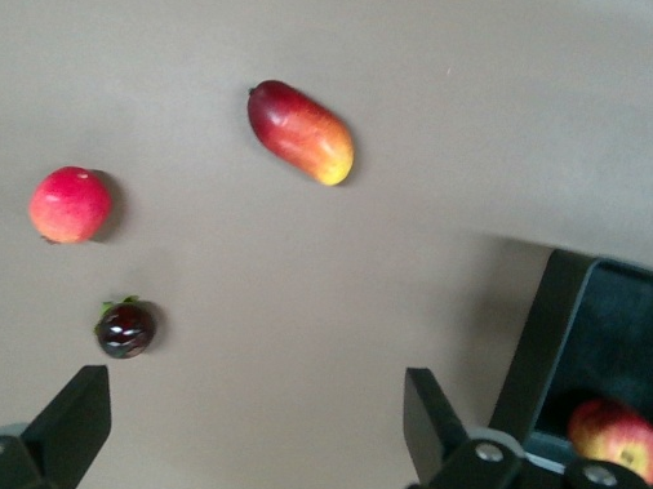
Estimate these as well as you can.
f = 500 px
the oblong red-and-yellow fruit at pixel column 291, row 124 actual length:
4.6in
